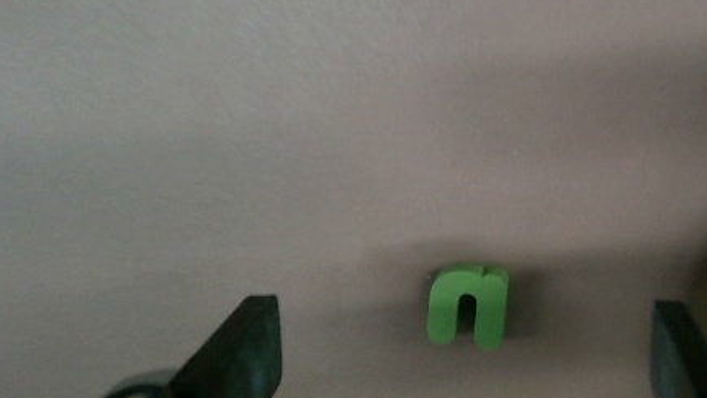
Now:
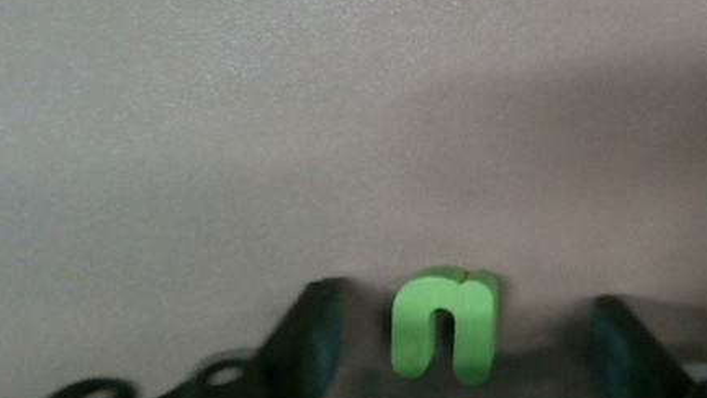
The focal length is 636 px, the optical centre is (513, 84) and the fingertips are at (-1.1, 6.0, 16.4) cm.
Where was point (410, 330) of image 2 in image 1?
[442, 309]
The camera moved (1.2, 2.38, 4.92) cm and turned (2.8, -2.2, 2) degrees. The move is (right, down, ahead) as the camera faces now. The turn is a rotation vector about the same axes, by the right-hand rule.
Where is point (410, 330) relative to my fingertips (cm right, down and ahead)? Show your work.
In image 1: (442, 309)
Lens distortion: small
With the camera's turn undone = (442, 309) rotated by (-2.8, 2.2, -2) degrees = (474, 346)
Disparity in x = 474 − 410 = 64 px
Pixels from centre = 474 − 513 = -39 px
Depth = (focal length × move right − pixels from centre × move ahead) / disparity = (636 × 1.2 − (-39) × 4.92) / 64 = (763.2 − (-191.88)) / 64 = 955.08 / 64 = 14.9 cm
Right of the camera = (x − centre x) × depth / focal length = (410 − 513) × 14.9 / 636 = -2.4 cm
Down from the camera = (y − centre y) × depth / focal length = (330 − 84) × 14.9 / 636 = 5.8 cm
From the fingertips = (right, down, depth) − fingertips = (-2.4, 5.8, 14.9) − (-1.1, 6.0, 16.4) = (-1.3, -0.2, -1.5) cm
Between the fingers? yes
